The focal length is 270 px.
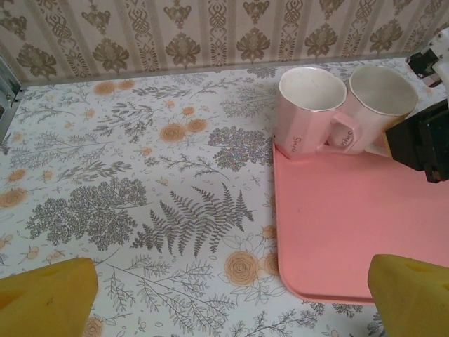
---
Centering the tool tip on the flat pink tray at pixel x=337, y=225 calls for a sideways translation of 14 cm to the right.
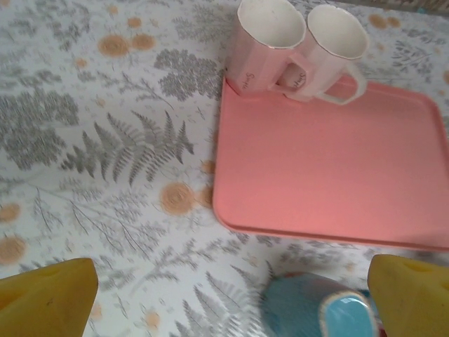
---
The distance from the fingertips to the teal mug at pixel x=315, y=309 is 17 cm.
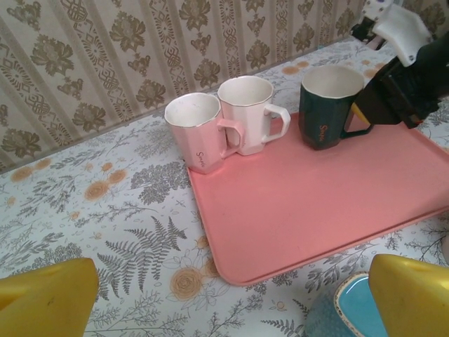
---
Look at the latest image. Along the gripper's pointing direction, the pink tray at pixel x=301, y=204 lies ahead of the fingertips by 26 cm.
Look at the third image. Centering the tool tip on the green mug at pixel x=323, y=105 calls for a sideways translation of 13 cm to the right.
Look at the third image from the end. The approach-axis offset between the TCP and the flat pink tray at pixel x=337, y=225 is 21 cm.
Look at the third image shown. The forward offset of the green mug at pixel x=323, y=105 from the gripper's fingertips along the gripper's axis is 30 cm.
